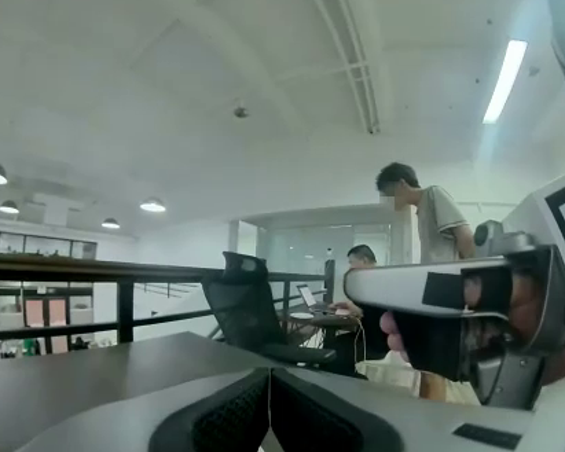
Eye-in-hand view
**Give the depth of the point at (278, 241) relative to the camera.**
Measured from the camera, the point at (278, 241) is 5.32 metres away.

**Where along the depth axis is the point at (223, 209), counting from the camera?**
In camera coordinates, the point at (223, 209) has a depth of 4.16 metres.

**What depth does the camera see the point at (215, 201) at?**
Relative to the camera, the point at (215, 201) sits at a depth of 4.26 metres.

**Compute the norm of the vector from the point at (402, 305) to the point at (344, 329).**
Going straight from the point at (402, 305) to the point at (344, 329) covers 1.05 metres.

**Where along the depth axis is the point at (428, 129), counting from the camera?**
The photo places the point at (428, 129) at a depth of 2.89 metres.

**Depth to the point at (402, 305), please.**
The point at (402, 305) sits 0.11 metres from the camera.

